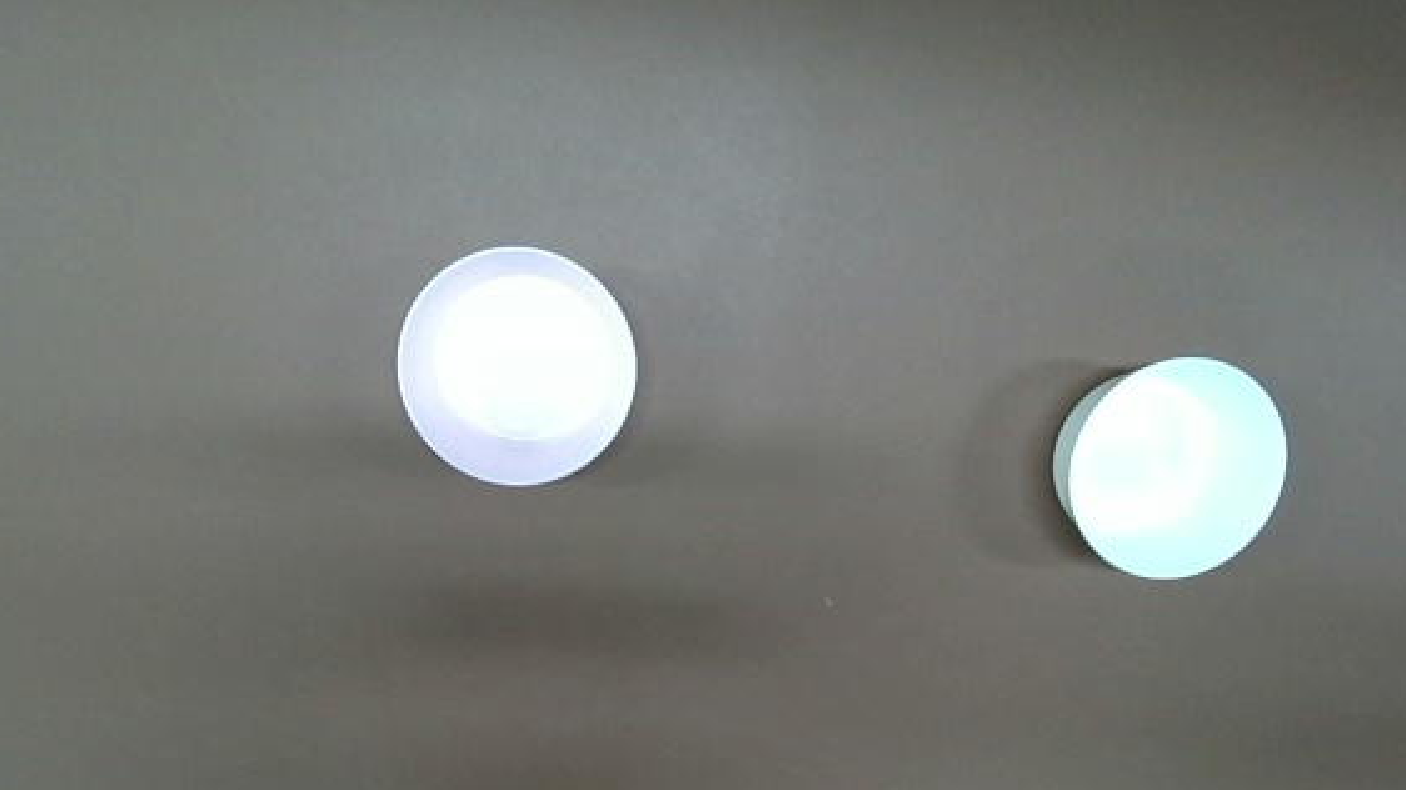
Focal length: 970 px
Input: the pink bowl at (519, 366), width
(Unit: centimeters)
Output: 12.8 cm
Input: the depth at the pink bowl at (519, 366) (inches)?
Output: 21.1 in
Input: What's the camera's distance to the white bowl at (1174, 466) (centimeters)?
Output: 54.3 cm
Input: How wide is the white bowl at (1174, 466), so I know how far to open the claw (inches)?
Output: 5.0 in
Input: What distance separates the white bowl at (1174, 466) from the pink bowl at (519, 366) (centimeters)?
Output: 37.3 cm
